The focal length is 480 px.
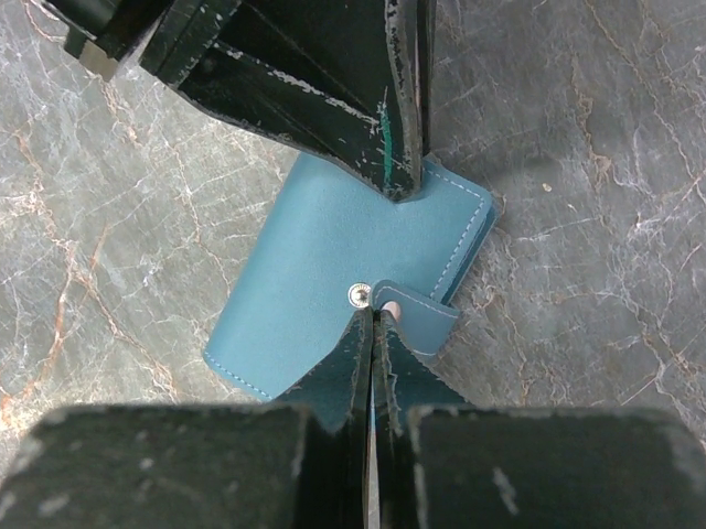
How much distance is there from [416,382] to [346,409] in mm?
17

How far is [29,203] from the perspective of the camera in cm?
21.7

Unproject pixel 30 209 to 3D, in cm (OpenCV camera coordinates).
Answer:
(-14.2, -2.4, 21.7)

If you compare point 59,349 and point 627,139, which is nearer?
point 627,139

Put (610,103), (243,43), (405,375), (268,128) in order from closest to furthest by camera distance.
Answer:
(405,375) → (243,43) → (268,128) → (610,103)

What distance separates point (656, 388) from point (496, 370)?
6.3cm

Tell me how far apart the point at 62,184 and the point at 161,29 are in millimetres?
138

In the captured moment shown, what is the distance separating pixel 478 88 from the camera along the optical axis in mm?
183

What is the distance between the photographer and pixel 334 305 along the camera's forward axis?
0.169 metres

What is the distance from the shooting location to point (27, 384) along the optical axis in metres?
0.225

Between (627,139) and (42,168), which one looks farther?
(42,168)

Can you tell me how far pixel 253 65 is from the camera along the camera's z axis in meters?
0.117

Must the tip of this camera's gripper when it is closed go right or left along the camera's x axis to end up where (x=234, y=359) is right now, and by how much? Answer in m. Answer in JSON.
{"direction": "left", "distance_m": 0.050}

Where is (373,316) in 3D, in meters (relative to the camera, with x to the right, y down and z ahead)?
(0.006, 0.015, 0.136)

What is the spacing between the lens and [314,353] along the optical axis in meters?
0.171

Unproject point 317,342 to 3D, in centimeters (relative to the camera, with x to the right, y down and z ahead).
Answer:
(-1.2, 2.8, 17.0)

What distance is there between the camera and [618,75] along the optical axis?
17.4cm

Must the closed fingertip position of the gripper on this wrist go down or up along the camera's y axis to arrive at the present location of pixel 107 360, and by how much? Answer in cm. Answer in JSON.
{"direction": "down", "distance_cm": 2.6}

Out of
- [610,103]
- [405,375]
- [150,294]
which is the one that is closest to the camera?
[405,375]

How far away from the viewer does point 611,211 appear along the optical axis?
17.9 centimetres

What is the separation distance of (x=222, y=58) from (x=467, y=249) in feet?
0.313

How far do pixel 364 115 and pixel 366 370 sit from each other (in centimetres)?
7.2

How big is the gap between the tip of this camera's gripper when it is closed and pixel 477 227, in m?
0.049

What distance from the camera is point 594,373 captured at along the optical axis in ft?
0.608

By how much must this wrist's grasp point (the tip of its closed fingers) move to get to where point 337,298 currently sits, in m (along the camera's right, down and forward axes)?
(-0.012, -0.005, 0.020)

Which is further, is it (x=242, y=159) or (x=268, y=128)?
(x=242, y=159)

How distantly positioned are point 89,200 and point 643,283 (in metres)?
0.233
